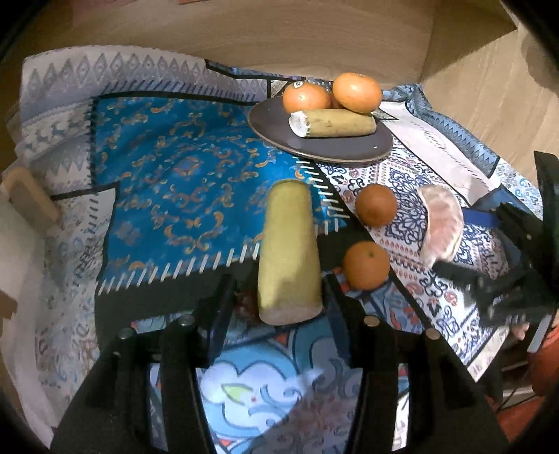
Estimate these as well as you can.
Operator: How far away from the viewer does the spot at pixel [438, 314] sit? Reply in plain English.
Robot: Its depth is about 4.8 inches.
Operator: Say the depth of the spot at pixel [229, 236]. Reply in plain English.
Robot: Its depth is about 6.5 inches.
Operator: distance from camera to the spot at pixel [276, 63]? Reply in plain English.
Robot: The spot at pixel [276, 63] sits about 11.4 inches away.
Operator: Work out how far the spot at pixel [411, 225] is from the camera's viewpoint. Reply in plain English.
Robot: It's about 7.0 inches away.
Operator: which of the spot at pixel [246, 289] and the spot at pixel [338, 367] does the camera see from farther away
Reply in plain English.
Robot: The spot at pixel [246, 289] is the more distant one.
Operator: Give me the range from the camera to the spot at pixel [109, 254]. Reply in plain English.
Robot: It's roughly 5.7 inches from the lens.
